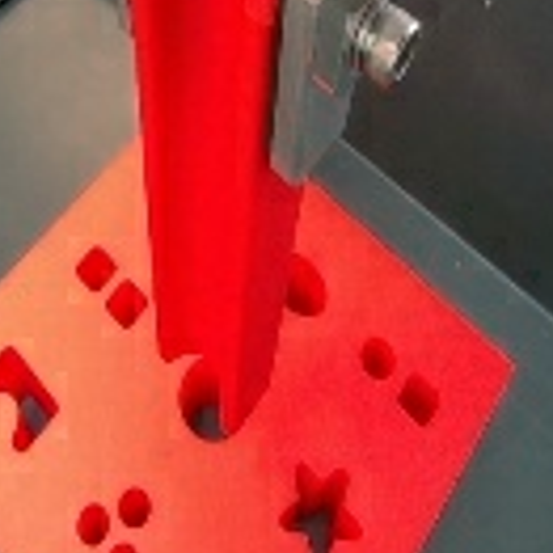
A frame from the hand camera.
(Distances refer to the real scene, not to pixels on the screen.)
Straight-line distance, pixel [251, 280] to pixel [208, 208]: 0.7 inches.
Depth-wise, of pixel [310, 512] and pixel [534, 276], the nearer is pixel [310, 512].
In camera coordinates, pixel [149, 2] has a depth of 5.0 inches.
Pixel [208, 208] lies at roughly 6.3 inches from the camera.
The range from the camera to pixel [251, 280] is 6.6 inches.
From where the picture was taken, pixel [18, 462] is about 12.3 inches away.
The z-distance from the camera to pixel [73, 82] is 18.5 inches.
